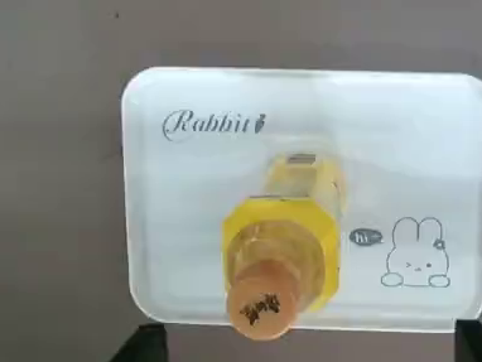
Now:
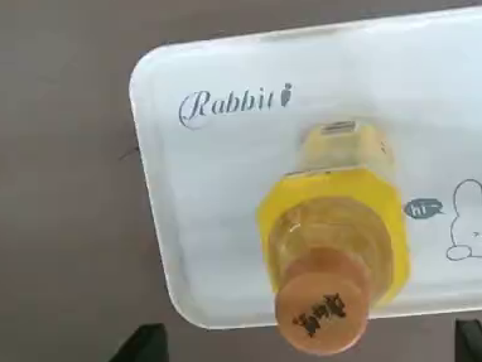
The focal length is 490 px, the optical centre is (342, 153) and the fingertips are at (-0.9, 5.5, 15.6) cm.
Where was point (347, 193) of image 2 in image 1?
[295, 219]
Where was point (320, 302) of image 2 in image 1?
[261, 299]
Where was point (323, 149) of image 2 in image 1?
[285, 177]
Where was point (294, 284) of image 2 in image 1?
[244, 284]
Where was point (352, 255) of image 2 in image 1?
[292, 268]
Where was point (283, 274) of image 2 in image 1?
[236, 276]
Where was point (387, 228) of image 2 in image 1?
[323, 251]
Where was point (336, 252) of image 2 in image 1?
[279, 264]
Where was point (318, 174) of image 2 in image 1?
[275, 200]
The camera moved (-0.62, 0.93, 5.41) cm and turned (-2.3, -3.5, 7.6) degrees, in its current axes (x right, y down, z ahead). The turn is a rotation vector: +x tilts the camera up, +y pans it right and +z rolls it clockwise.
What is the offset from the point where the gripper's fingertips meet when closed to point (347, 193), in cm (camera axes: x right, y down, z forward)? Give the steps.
Same point in image 1: (295, 219)
Lens distortion: small
With the camera's turn undone = (295, 219) rotated by (2.3, 3.5, -7.6) degrees = (333, 203)
Shift in x = 333 - 347 = -14 px
Pixels from centre = 333 - 342 = -9 px
Depth = (focal length * move right - pixels from centre * move ahead) / shift = (490 * (-0.62) - (-9) * 5.41) / (-14) = (-303.8 - (-48.69)) / (-14) = -255.11 / (-14) = 18.2 cm
Right of the camera = (x - centre x) * depth / focal length = (347 - 342) * 18.2 / 490 = 0.2 cm
Down from the camera = (y - centre y) * depth / focal length = (193 - 153) * 18.2 / 490 = 1.5 cm
Offset = (right, down, depth) - fingertips = (0.2, 1.5, 18.2) - (-0.9, 5.5, 15.6) = (1.1, -4.0, 2.6) cm
Would closing now pinch that exact spot? no
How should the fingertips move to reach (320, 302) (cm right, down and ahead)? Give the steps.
Same point in image 1: (261, 299)
Lens distortion: small
With the camera's turn undone = (261, 299) rotated by (2.3, 3.5, -7.6) degrees = (310, 284)
Shift in y = 284 - 302 = -18 px
Pixels from centre = 284 - 153 = 131 px
Depth = (focal length * move down - pixels from centre * move ahead) / shift = (490 * 0.93 - 131 * 5.41) / (-18) = (455.7 - 708.71) / (-18) = -253.01 / (-18) = 14.1 cm
Right of the camera = (x - centre x) * depth / focal length = (320 - 342) * 14.1 / 490 = -0.6 cm
Down from the camera = (y - centre y) * depth / focal length = (302 - 153) * 14.1 / 490 = 4.3 cm
Offset = (right, down, depth) - fingertips = (-0.6, 4.3, 14.1) - (-0.9, 5.5, 15.6) = (0.3, -1.2, -1.5) cm
Would closing now pinch that exact spot? maybe
